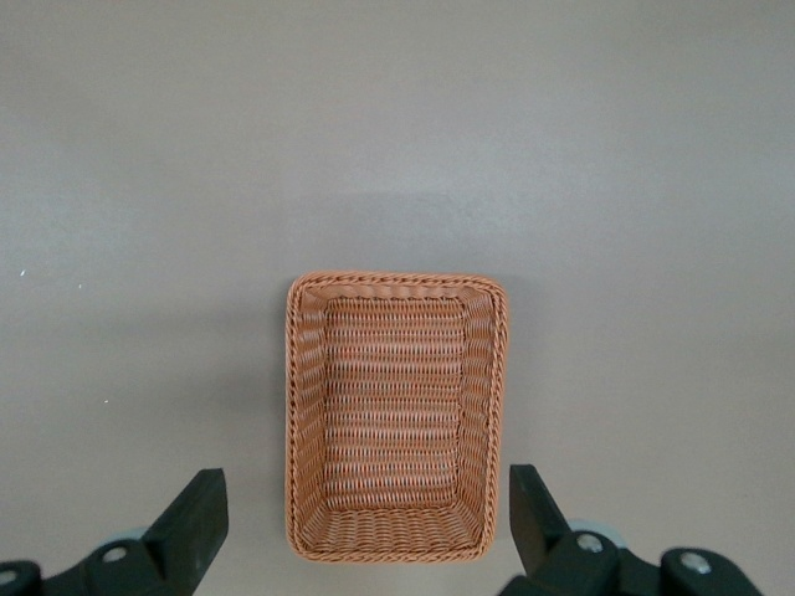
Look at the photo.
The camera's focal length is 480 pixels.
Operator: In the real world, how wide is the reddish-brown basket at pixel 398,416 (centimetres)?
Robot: 24.0 cm
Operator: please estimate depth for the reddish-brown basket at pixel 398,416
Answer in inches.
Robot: 23.6 in
